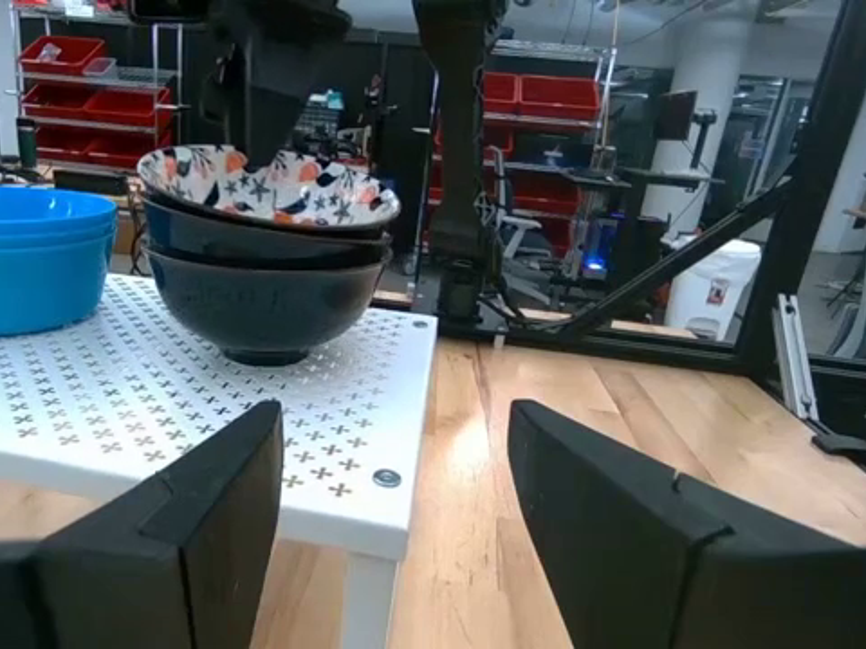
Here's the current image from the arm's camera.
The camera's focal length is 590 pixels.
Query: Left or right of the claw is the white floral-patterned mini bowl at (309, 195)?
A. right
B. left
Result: B
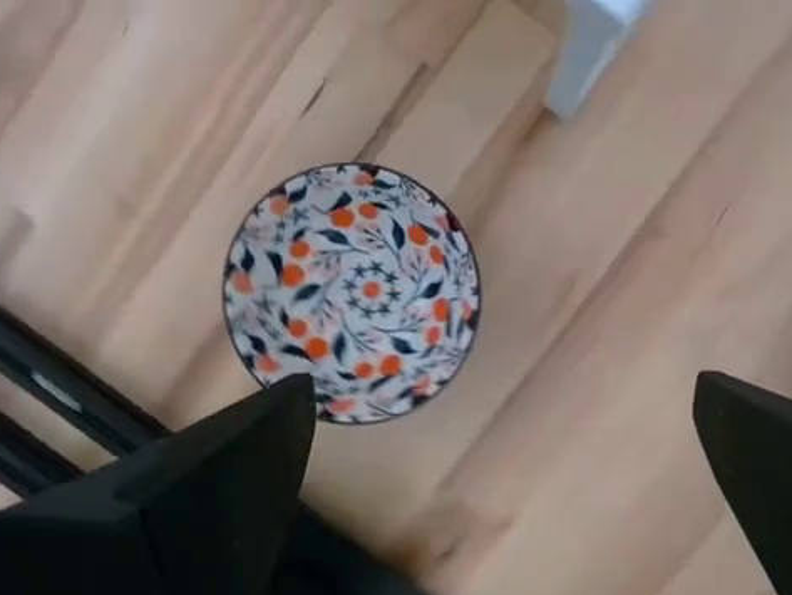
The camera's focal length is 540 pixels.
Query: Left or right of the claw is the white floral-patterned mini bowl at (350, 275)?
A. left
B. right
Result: A
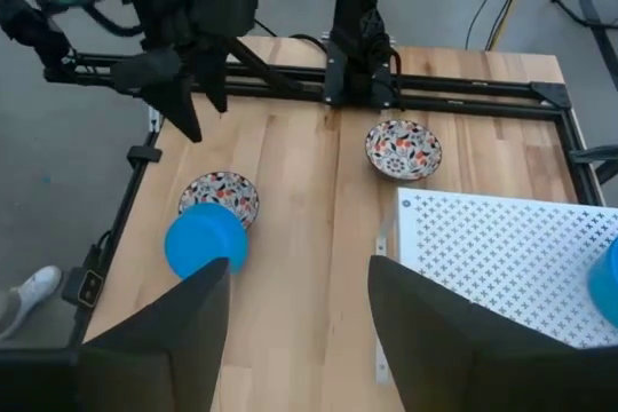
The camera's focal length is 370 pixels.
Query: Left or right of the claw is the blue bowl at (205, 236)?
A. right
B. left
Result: B
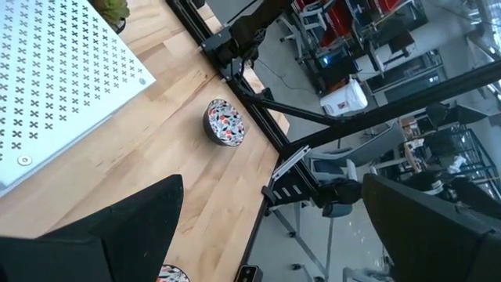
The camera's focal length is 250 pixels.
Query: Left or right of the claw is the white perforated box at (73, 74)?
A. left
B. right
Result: A
